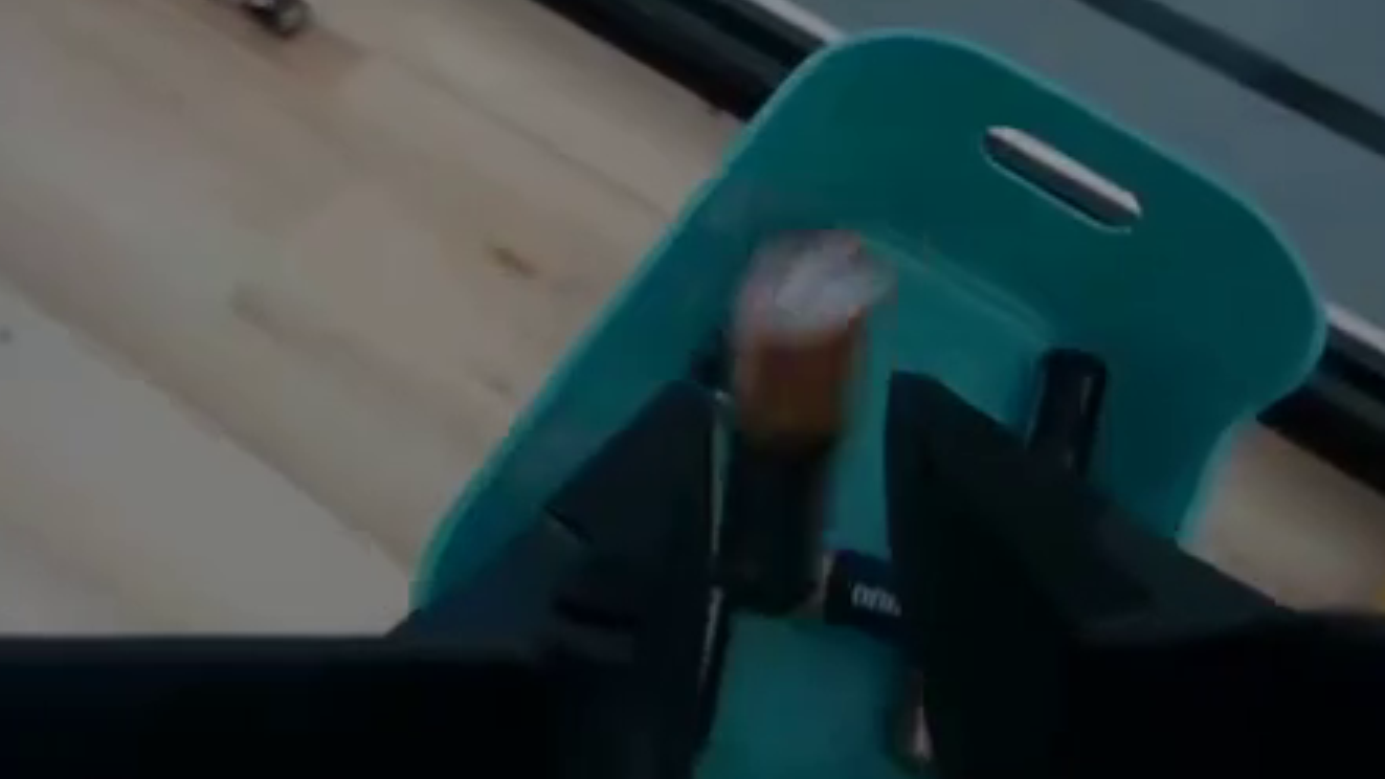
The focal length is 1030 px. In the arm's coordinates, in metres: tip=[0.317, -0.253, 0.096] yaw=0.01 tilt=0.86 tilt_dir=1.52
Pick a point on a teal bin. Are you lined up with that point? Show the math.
Teal bin: pixel (1059, 240)
Going straight down, the gripper lands at: (696, 598)
Error right in the picture ≈ 0.074 m
Error up in the picture ≈ 0.067 m
Picture right, in the arm's axes = (cos(yaw), sin(yaw)) = (cos(0.01), sin(0.01)) = (1.000, 0.010)
Picture up, in the arm's axes = (-sin(yaw), cos(yaw)) = (-0.010, 1.000)
Move = error right * picture right + error up * picture up = 0.074 * (1.000, 0.010) + 0.067 * (-0.010, 1.000) = (0.073, 0.068) m
Target = tip + move = (0.317, -0.253) + (0.073, 0.068) = (0.390, -0.185) m
Length of the move = sqrt(0.073^2 + 0.068^2) = 0.100 m
Lined up (within 0.02 m)? 0.100 >= 0.02, so no
